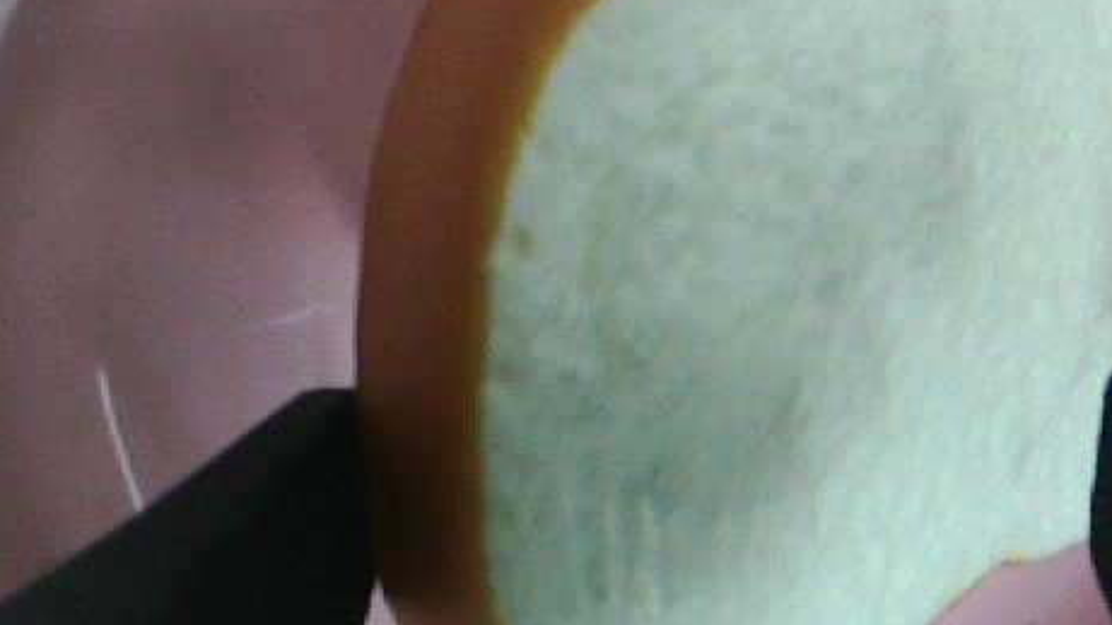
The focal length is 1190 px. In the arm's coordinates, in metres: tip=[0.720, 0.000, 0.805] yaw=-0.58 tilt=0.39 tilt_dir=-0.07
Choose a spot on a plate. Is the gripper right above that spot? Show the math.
Plate: at (182, 88)
Where the gripper would land: (570, 281)
Gap right in the image ~ -0.052 m
Gap up in the image ~ 0.032 m
Image right, in the arm's axes = (cos(yaw), sin(yaw)) = (cos(-0.58), sin(-0.58)) = (0.836, -0.548)
Image up, in the arm's axes = (-sin(yaw), cos(yaw)) = (0.548, 0.836)
Move = gap right * image right + gap up * image up = -0.052 * (0.836, -0.548) + 0.032 * (0.548, 0.836) = (-0.026, 0.055) m
New position = tip + move = (0.720, 0.000) + (-0.026, 0.055) = (0.694, 0.055) m
Length of the move = sqrt((-0.026)**2 + 0.055**2) = 0.061 m
Lined up (within 0.02 m)? 0.061 >= 0.02, so no
